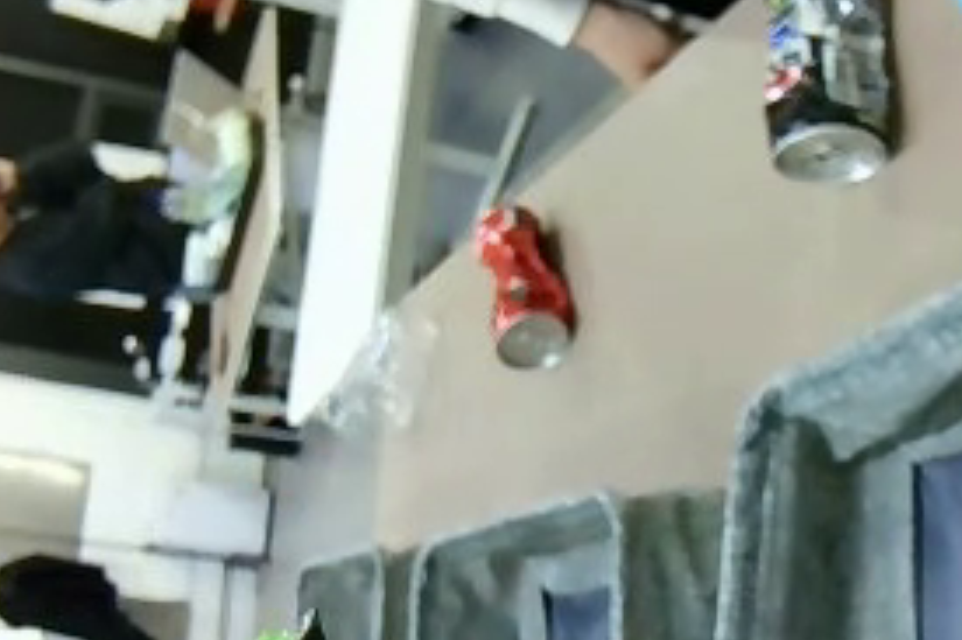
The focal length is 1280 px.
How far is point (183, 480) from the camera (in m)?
5.278
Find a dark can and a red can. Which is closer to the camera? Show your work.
Dark can: at (827, 1), depth ≈ 56.8 cm
Red can: at (529, 323), depth ≈ 84.8 cm
Comparison: 56.8 < 84.8
Closer to the camera: dark can
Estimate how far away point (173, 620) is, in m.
5.279
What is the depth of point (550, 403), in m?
0.870
